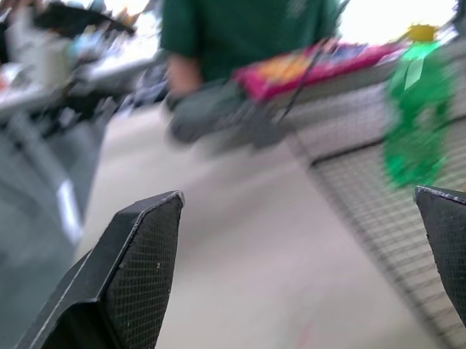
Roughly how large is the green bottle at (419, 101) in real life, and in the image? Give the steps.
Real size ≈ 15.9 cm
Opposite edges: (415, 183), (423, 26)
Size in pixels = √((423 − 415)² + (183 − 26)²) = 157 px
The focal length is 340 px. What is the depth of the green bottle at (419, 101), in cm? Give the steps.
Distance from the camera = focal length × real size / size in pixels = 340 × 15.9 / 157 = 34.4 cm
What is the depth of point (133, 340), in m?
0.065
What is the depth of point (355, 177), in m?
0.397
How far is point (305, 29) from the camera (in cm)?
84.1
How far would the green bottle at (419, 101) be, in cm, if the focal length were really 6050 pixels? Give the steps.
Distance from the camera = focal length × real size / size in pixels = 6050 × 15.9 / 157 = 612.7 cm
